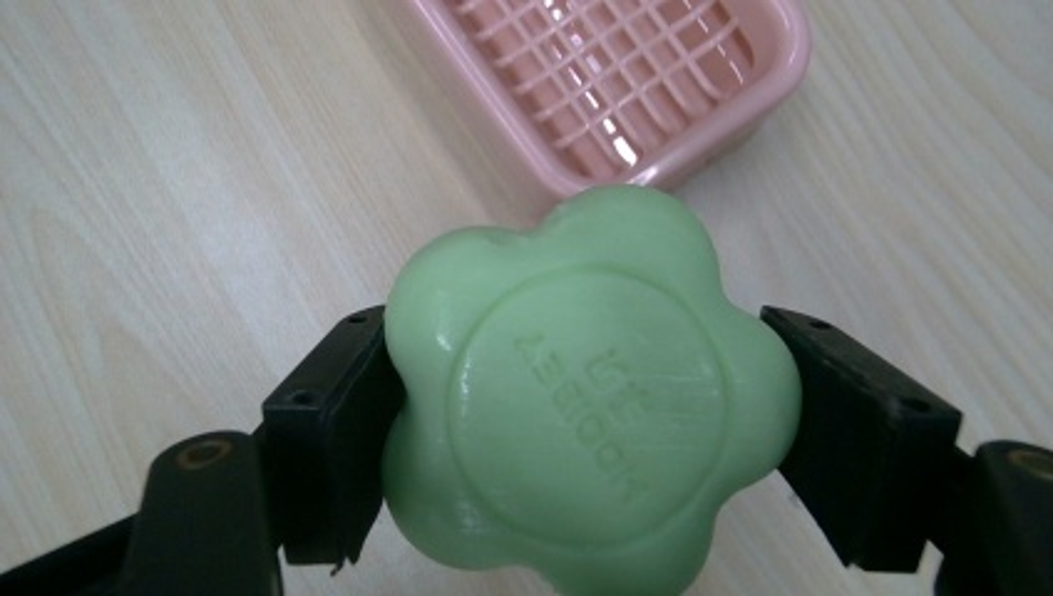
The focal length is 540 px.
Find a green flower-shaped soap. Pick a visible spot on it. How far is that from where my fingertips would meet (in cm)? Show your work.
Where the fingertips would meet: pixel (568, 329), depth ≈ 11.2 cm
Green flower-shaped soap: pixel (604, 403), depth ≈ 7.0 cm
Ahead = object depth - fingertip depth = 7.0 - 11.2 = -4.2 cm
Right of the fingertips ≈ 0.1 cm
Down from the fingertips ≈ 0.7 cm
Straight-line distance = sqrt(ahead^2 + right^2 + down^2) = sqrt((-4.2)^2 + 0.1^2 + 0.7^2) = 4.3 cm
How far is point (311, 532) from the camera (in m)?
0.069
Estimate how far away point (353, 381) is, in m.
0.072
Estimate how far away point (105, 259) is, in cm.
16.6
